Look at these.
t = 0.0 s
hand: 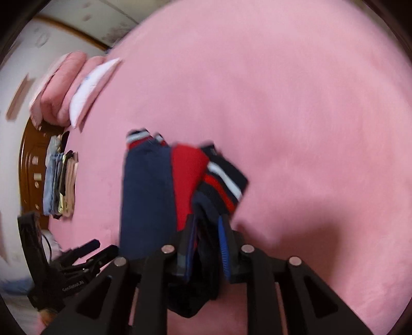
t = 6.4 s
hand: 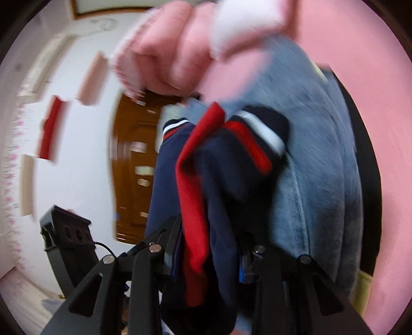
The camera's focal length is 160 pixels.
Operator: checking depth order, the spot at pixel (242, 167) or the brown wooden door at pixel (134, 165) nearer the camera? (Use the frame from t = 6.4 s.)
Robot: spot at pixel (242, 167)
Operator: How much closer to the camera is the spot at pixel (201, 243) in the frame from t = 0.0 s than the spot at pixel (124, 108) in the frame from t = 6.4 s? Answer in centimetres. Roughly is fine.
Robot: 79
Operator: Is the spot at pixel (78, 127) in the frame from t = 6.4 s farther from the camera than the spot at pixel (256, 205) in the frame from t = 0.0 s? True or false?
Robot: true
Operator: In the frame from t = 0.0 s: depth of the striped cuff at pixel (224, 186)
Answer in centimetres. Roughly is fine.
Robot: 15
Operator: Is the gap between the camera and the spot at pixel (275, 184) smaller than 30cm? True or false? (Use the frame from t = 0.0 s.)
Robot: true
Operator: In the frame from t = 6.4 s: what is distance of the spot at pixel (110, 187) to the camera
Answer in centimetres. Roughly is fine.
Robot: 95
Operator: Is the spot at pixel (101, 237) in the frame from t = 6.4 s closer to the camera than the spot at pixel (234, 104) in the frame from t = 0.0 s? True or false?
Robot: false
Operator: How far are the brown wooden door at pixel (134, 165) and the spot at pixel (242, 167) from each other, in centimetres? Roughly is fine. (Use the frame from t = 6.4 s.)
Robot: 97
